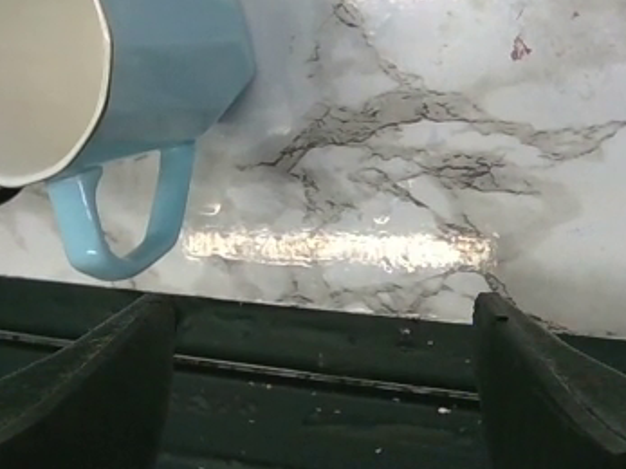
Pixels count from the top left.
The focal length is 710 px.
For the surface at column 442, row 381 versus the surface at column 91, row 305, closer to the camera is the surface at column 442, row 381.
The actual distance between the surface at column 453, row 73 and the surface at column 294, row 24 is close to 6.8 centimeters.
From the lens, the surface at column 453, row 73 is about 26.7 centimeters away.
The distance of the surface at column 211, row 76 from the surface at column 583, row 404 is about 19.8 centimeters.
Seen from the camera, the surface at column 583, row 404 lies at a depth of 8.5 centimeters.
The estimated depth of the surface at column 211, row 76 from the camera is 25.4 centimeters.
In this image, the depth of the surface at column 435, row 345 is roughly 29.6 centimeters.
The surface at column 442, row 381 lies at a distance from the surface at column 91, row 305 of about 18.0 centimeters.
